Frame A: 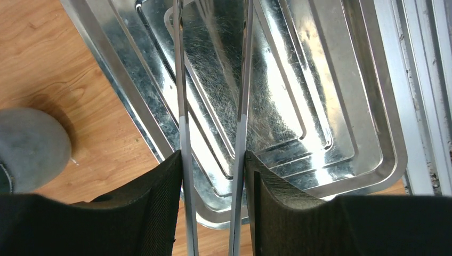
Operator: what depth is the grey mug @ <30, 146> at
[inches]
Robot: 9.2 inches
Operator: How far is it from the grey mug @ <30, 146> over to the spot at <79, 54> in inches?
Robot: 4.3 inches
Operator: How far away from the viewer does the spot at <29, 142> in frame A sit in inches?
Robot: 9.2 inches
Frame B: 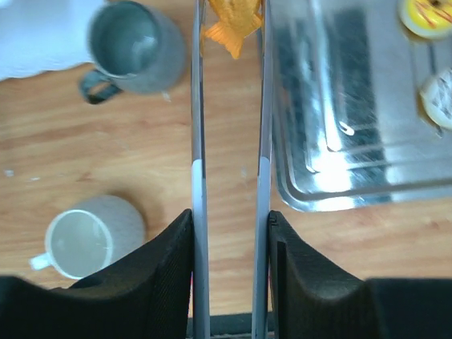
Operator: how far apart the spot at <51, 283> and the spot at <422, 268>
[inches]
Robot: 19.3 inches
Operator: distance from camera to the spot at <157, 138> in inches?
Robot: 17.7 inches
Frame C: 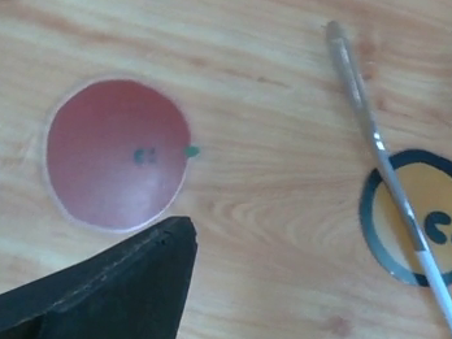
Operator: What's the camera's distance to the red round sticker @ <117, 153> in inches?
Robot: 13.5 inches
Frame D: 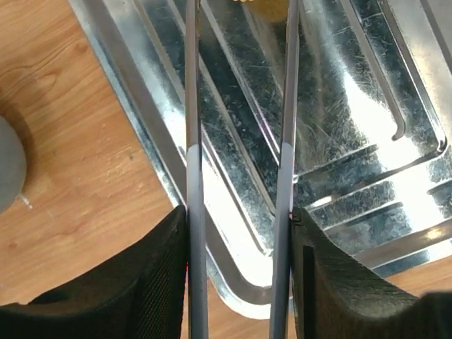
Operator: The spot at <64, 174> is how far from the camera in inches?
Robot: 14.1 inches
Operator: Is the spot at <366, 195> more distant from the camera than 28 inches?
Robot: No
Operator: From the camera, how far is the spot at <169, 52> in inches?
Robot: 12.3 inches
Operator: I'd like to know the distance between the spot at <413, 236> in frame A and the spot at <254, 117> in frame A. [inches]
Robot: 8.8 inches
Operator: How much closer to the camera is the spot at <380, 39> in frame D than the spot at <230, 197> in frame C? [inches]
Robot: 2.7 inches
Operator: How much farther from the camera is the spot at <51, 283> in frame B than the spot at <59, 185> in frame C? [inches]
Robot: 5.9 inches
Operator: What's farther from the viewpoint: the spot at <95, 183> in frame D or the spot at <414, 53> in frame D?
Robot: The spot at <95, 183> in frame D
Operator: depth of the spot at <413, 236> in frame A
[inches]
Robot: 1.2 inches
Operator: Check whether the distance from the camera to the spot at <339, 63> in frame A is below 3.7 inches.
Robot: No
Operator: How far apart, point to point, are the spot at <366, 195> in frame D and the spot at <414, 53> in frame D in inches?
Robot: 4.0 inches
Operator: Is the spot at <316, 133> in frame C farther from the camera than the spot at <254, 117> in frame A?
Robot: Yes
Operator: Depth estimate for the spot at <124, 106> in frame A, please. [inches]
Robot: 10.1 inches
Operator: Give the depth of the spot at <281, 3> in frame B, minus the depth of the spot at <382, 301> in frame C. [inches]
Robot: 2.7 inches
